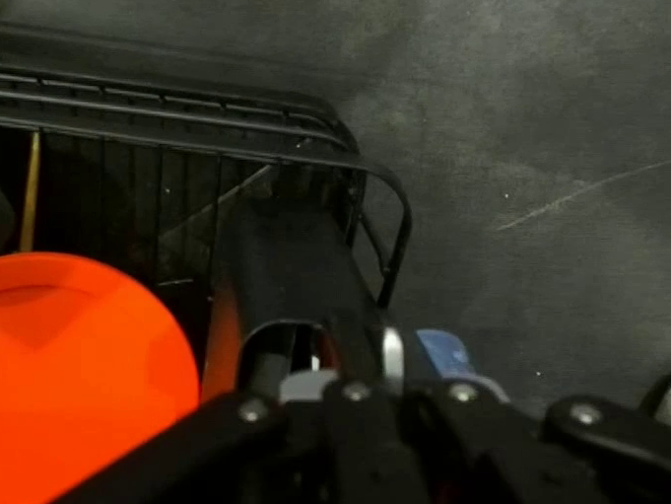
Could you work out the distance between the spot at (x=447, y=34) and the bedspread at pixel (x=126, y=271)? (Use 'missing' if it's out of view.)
missing
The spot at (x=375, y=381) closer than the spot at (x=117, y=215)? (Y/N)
Y
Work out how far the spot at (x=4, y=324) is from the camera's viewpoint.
343mm
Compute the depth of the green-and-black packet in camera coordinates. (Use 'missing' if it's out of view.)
missing
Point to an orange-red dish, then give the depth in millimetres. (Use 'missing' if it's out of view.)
(x=31, y=383), 355mm
